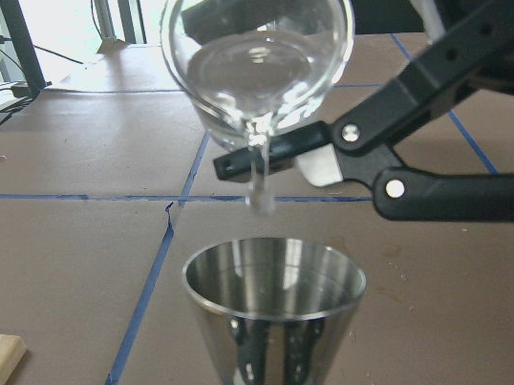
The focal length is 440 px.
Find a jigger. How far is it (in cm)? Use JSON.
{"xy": [250, 326], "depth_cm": 15.6}
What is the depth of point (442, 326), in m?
0.377
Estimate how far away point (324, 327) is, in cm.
16.1
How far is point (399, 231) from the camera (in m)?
0.488
